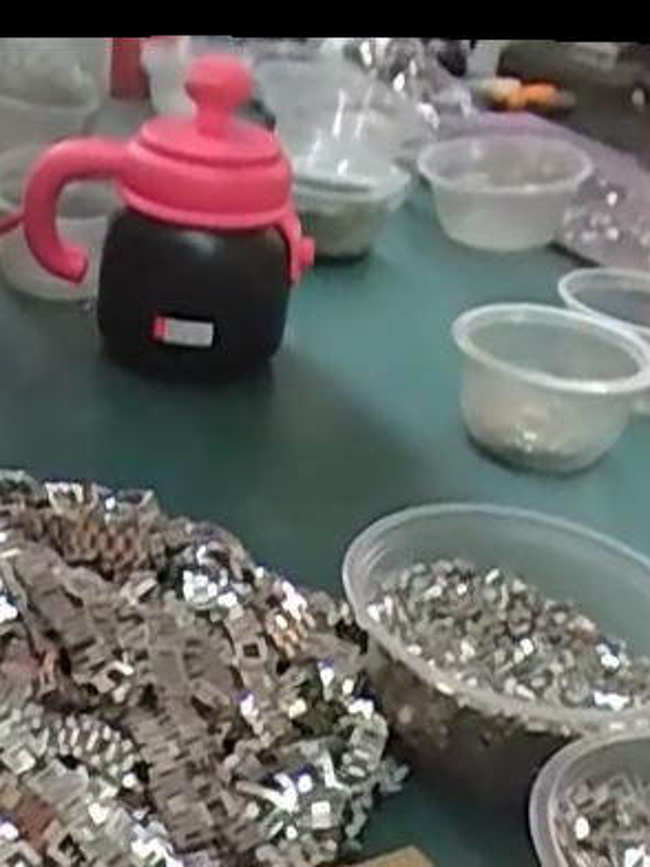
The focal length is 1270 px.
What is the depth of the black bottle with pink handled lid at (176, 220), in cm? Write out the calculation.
Endpoints: (95, 136), (240, 376)
Real span ≈ 16.9 cm
Apparent span = √((240 − 95)² + (376 − 136)²) = 280 px
Distance = focal length × real span ÷ apparent span = 1270 × 16.9 ÷ 280 = 76.7 cm
